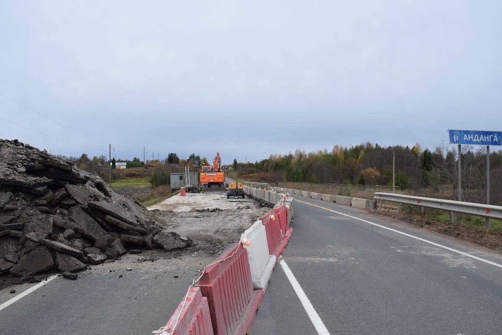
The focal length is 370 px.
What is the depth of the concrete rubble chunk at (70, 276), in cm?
720.7
